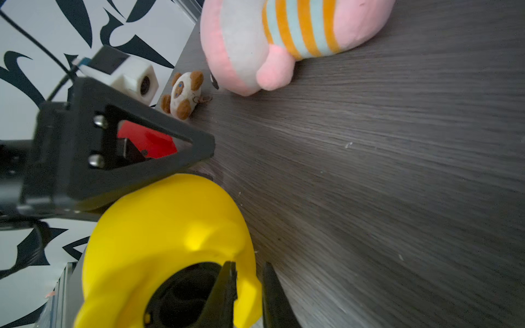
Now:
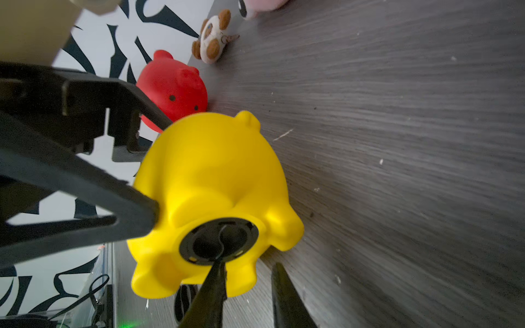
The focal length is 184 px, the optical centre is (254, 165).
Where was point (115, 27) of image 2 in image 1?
[74, 57]
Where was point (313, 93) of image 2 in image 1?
[277, 218]
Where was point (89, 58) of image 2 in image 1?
[40, 90]
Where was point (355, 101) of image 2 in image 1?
[313, 253]
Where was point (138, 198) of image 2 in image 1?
moved
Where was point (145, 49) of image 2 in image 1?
hidden
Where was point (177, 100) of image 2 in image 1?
hidden
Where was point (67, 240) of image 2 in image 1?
moved
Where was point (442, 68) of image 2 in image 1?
[387, 262]
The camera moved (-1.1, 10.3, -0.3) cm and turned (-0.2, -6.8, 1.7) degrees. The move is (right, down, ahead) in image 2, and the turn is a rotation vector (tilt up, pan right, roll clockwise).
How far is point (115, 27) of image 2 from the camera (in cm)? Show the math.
In image 1: (74, 57)
Lens distortion: small, but non-square pixels can throw off triangulation
Depth ~ 44.7 cm
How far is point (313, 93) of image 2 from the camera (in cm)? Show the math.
In image 1: (277, 218)
Lens distortion: small
Without the rotation = (277, 218) rotated by (0.2, 6.8, -1.7) degrees = (301, 217)
Parallax in y = 217 - 93 = 124 px
Pixels from centre = 217 - 165 = 52 px
Depth = (focal length * move down - pixels from centre * move ahead) / parallax = (184 * 10.3 - 52 * (-0.3)) / 124 = (1895.2 - (-15.6)) / 124 = 1910.8 / 124 = 15.4 cm
